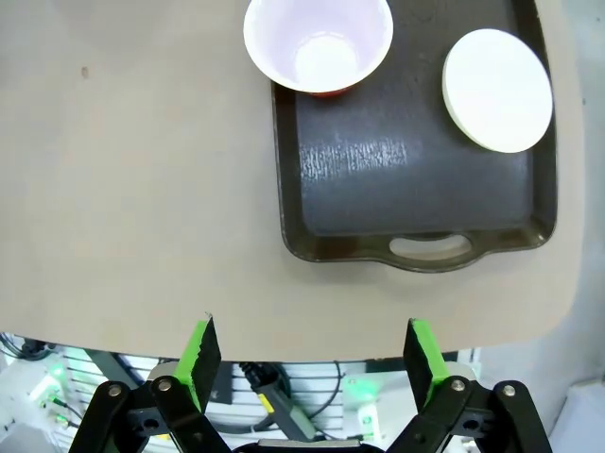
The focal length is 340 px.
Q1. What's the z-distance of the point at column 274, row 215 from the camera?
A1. The camera is 0.336 m from the point at column 274, row 215.

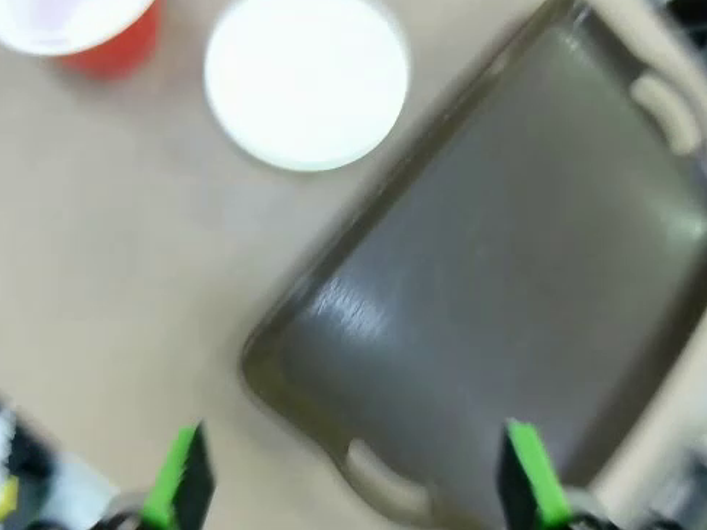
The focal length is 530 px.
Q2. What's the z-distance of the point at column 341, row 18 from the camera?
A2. The camera is 0.286 m from the point at column 341, row 18.

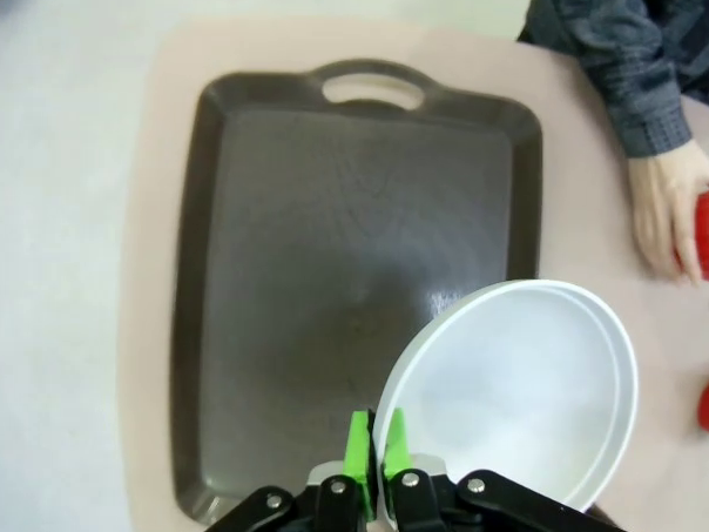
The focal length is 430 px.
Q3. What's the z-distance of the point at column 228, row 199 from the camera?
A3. The camera is 0.336 m from the point at column 228, row 199.

